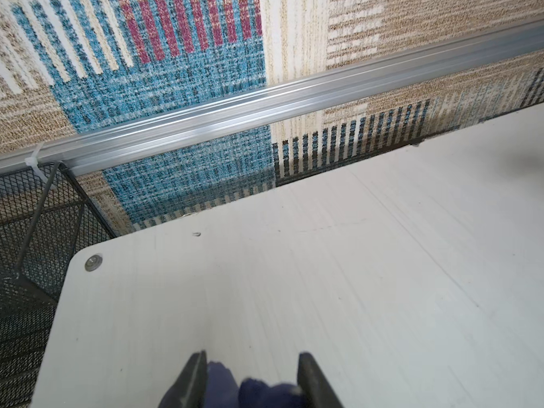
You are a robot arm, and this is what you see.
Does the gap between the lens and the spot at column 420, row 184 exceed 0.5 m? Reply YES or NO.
NO.
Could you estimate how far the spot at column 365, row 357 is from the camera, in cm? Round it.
14 cm.
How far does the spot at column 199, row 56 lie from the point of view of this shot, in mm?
261 mm.
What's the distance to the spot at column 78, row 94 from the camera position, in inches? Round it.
10 in.
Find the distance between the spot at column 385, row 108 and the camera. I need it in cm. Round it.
39 cm.
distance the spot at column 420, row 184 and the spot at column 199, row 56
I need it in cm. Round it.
23 cm.
